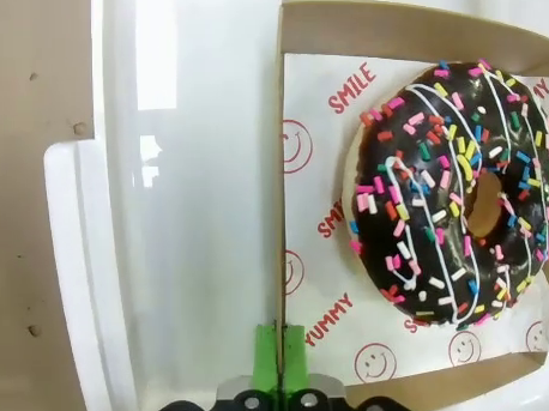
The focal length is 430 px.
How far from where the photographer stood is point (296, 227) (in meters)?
0.149

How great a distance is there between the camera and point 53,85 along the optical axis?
0.132m

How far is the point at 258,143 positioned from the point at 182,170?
27mm

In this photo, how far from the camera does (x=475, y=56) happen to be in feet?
0.478

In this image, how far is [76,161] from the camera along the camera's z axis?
11.1cm

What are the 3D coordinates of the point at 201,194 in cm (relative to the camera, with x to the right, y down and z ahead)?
(-2.4, -0.4, 14.3)

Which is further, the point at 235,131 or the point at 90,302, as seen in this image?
the point at 235,131

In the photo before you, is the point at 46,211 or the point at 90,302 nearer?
the point at 90,302

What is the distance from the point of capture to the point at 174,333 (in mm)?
148

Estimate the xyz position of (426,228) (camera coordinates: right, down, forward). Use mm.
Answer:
(44, 6, 120)

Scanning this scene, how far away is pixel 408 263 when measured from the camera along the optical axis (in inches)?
4.87

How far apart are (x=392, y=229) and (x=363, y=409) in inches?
2.01

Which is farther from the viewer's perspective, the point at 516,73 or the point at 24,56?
the point at 516,73

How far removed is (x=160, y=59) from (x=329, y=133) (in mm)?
61

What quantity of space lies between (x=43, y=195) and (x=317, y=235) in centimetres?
9.8

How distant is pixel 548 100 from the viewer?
0.152 meters

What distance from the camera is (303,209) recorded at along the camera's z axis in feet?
0.487

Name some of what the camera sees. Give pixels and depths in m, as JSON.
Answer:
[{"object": "small cardboard tray", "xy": [293, 80], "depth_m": 0.140}]
